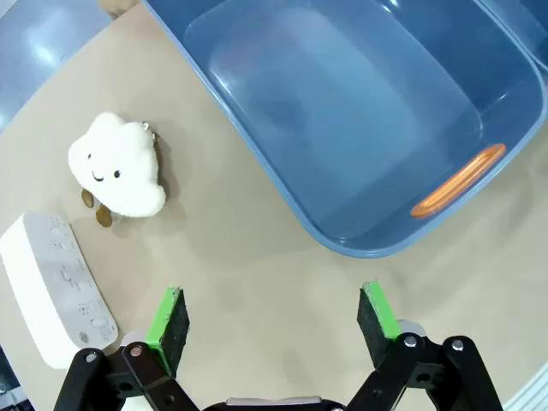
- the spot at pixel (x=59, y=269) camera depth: 216mm
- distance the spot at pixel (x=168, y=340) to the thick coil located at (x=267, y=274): no thick coil in view
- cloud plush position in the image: (x=121, y=167)
